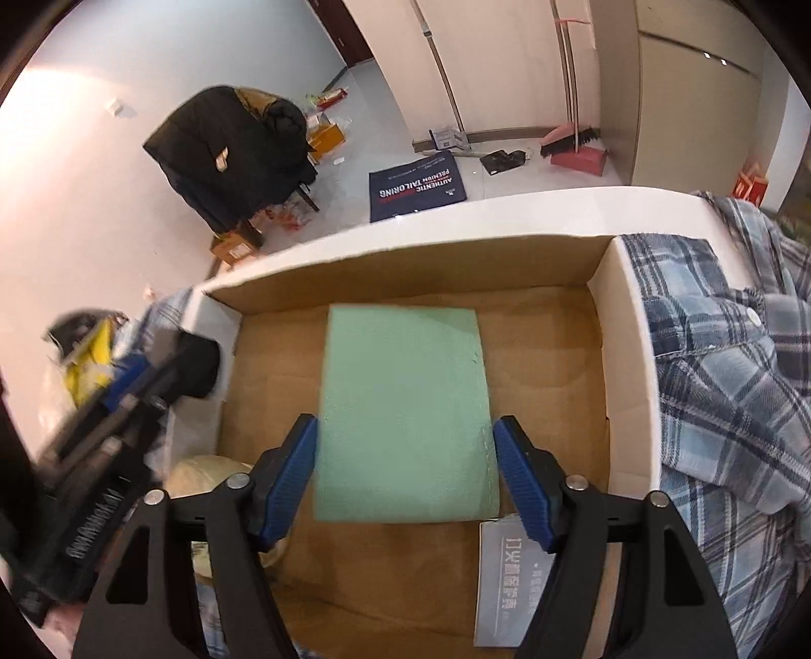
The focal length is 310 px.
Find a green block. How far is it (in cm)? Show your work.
Location: (406, 449)
Endpoints: (321, 413), (489, 413)
Apparent span = 489 − 321 = 168 px
Physical span ≈ 6.9 cm
Depth = focal length × physical span / apparent span = 310 × 6.9 / 168 = 12.7 cm
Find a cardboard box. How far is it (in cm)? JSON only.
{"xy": [542, 268], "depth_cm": 12.7}
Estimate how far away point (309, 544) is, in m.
0.14
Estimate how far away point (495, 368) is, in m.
0.14
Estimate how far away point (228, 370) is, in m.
0.20
